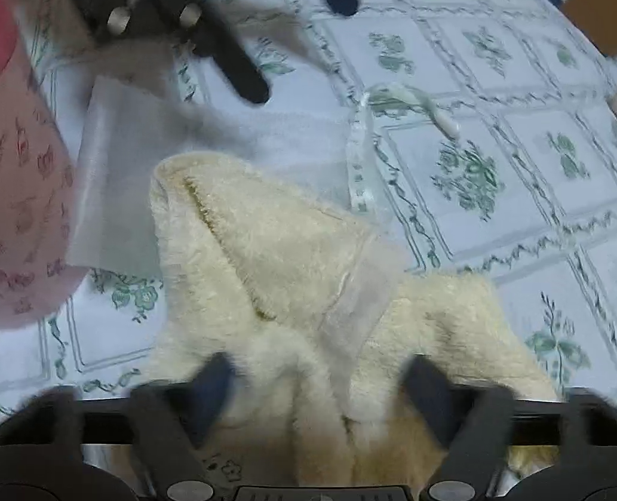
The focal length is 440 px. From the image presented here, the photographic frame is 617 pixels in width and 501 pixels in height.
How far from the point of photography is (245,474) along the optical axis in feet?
0.410

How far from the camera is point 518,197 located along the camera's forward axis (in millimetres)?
220

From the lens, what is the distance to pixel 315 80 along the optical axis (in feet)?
0.757

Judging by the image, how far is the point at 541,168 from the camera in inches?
9.22

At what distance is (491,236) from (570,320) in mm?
59

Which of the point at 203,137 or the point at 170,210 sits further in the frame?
the point at 203,137

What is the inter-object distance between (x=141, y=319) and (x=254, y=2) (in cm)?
21.2

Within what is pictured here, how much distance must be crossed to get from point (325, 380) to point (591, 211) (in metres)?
0.203

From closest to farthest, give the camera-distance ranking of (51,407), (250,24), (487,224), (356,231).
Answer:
(51,407), (356,231), (487,224), (250,24)

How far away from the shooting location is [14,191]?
0.120m

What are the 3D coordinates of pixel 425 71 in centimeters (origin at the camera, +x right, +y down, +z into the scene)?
(7.1, -10.9, 25.2)

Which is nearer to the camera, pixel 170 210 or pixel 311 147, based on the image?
pixel 170 210

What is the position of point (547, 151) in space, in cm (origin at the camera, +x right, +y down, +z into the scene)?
(14.5, -6.1, 24.2)

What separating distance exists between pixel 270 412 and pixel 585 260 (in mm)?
186

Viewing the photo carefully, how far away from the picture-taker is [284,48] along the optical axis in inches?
9.42

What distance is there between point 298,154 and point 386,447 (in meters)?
0.137

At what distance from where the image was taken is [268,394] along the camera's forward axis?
126 millimetres

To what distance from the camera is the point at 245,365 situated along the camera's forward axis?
0.411ft

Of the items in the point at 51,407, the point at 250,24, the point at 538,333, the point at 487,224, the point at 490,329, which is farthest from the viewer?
the point at 250,24

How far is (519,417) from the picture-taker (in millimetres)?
74

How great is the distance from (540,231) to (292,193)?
0.136 m

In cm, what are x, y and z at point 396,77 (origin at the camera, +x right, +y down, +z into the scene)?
(5.1, -10.0, 24.4)

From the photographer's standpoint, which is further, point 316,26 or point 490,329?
point 316,26
